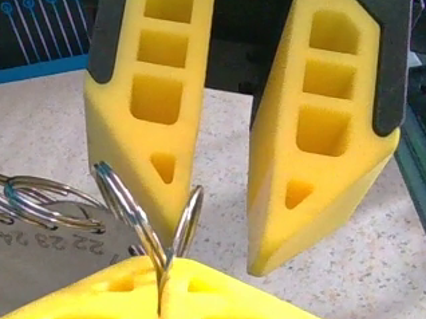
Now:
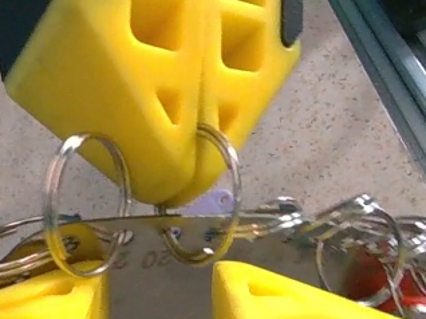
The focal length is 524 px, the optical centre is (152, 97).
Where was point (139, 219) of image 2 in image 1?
moved
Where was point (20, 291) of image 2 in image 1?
on the gripper
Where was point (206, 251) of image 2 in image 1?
moved
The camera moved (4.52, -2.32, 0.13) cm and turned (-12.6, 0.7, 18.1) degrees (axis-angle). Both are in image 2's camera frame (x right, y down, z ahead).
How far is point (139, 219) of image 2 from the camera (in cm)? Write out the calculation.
Same point in image 1: it moved, so can't triangulate
Depth ≈ 9.1 cm
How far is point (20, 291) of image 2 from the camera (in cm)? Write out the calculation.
Same point in image 1: it moves with the camera, so can't triangulate
Depth ≈ 7.7 cm
